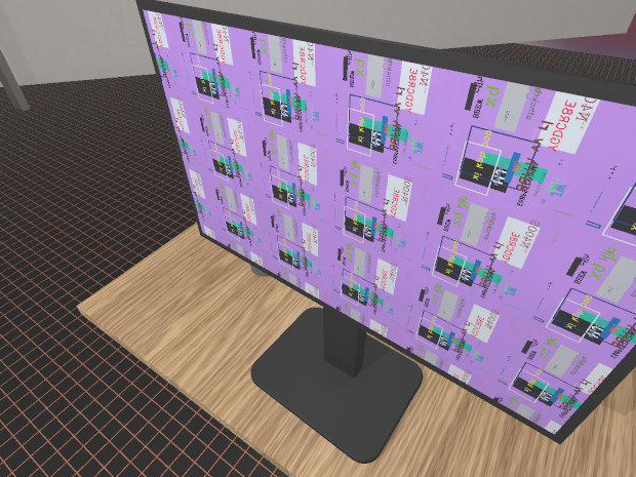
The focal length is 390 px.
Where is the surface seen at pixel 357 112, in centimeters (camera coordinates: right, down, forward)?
(3.1, -10.0, 30.9)

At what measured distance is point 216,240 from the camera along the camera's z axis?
0.58 metres

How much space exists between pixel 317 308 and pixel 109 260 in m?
1.51

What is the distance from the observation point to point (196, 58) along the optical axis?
39.1cm

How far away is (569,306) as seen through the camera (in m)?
0.29

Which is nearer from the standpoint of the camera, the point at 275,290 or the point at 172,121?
the point at 172,121

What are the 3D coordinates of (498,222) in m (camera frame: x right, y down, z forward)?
(0.131, -0.012, 0.286)

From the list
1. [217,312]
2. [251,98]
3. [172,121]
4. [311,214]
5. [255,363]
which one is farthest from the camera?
[217,312]

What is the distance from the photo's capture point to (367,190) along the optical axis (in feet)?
1.14

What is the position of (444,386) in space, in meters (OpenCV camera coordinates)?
(0.186, 0.217, 0.576)

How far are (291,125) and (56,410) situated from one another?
4.662 ft

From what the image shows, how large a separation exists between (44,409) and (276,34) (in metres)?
1.50

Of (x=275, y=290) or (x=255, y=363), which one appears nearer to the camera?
(x=255, y=363)

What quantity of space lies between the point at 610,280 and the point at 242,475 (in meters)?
1.18

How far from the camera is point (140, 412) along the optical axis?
1282 millimetres

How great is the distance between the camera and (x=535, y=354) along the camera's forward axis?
1.084ft

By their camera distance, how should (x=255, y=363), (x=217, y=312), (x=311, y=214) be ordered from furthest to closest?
(x=217, y=312), (x=255, y=363), (x=311, y=214)

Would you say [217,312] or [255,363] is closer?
[255,363]

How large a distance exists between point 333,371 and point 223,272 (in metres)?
0.30

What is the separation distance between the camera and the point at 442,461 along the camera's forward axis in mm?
500

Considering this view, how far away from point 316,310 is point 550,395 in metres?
0.39

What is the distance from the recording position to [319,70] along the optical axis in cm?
30.9

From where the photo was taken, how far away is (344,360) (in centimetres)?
56.3
